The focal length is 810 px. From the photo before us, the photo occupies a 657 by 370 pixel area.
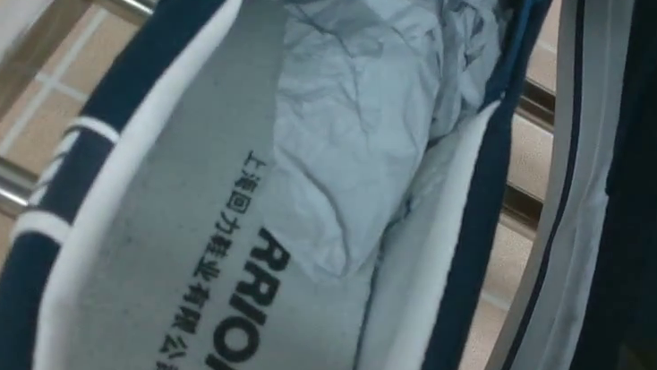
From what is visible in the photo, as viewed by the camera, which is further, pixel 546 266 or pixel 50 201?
pixel 546 266

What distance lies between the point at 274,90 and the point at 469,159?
52 millimetres

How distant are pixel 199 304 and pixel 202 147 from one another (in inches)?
1.34

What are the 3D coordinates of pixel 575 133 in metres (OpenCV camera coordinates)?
(0.049, -0.010, 0.156)

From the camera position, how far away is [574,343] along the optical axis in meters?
0.142

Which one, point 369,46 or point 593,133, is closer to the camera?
point 593,133

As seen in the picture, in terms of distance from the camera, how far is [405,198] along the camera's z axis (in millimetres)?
173

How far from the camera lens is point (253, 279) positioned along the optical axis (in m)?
0.161

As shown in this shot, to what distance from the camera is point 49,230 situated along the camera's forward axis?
111 millimetres

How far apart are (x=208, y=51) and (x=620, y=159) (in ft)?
0.248

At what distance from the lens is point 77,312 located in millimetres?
110

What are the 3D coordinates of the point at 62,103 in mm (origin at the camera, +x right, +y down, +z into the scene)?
(-88, -27, 274)

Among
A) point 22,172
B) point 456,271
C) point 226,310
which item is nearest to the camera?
point 456,271

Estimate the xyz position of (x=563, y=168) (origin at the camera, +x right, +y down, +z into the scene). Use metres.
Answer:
(0.046, -0.003, 0.156)

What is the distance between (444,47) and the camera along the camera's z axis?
0.173 metres

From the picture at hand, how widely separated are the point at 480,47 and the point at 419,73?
14 mm

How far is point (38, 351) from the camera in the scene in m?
0.102

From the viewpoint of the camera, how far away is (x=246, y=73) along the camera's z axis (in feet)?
0.588

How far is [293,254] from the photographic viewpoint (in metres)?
0.164

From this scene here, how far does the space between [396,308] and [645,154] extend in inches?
2.15

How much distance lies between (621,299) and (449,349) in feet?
0.101

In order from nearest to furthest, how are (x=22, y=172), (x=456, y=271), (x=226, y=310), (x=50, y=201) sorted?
(x=50, y=201) → (x=456, y=271) → (x=226, y=310) → (x=22, y=172)

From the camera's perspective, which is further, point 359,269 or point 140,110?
point 359,269
